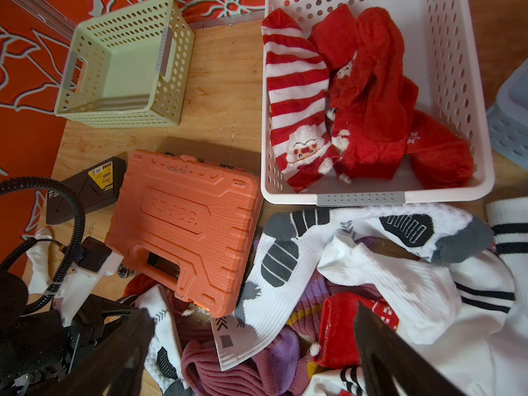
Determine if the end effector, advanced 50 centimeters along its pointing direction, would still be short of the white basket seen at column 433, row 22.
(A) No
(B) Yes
A
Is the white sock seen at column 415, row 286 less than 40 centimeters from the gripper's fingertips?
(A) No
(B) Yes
B
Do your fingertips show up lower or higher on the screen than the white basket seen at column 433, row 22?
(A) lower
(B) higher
A
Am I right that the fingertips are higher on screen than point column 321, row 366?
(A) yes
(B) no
A
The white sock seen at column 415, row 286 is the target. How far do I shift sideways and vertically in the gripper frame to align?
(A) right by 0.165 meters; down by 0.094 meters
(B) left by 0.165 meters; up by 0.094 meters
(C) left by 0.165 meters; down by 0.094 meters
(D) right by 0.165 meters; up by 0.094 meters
A
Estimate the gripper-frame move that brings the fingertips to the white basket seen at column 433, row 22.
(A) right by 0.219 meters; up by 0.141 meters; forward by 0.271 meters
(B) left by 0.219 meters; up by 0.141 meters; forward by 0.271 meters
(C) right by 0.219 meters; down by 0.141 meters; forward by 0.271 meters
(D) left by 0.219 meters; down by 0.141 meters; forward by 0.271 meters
A
